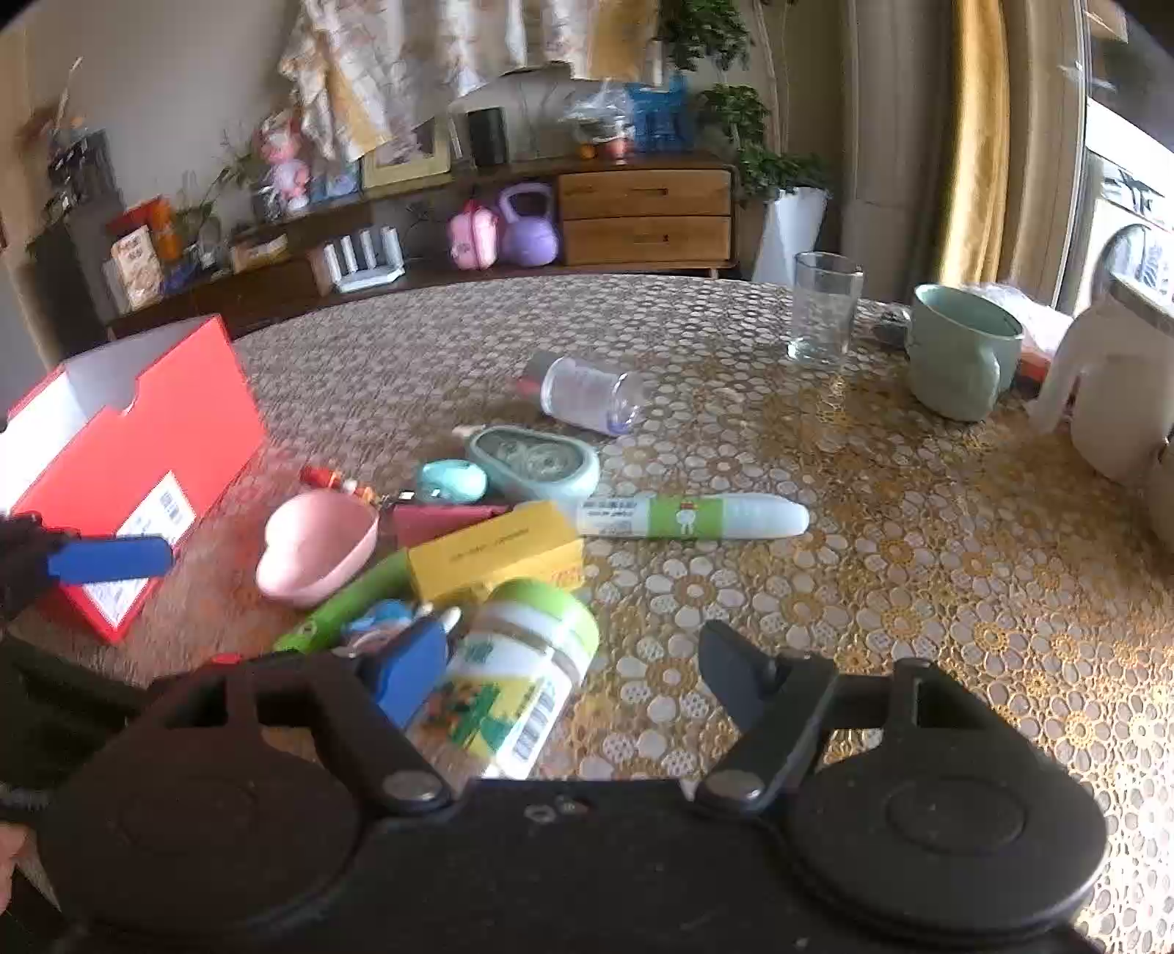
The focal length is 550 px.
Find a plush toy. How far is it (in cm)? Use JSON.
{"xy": [279, 133], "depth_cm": 141.0}
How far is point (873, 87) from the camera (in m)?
1.052
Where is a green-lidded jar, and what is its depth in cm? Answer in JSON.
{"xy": [527, 650], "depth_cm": 17.3}
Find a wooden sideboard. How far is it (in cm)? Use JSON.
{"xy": [650, 210], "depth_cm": 142.0}
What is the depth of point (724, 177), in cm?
133.1
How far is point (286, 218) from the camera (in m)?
1.539
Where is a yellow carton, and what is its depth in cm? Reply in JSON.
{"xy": [532, 541], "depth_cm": 22.4}
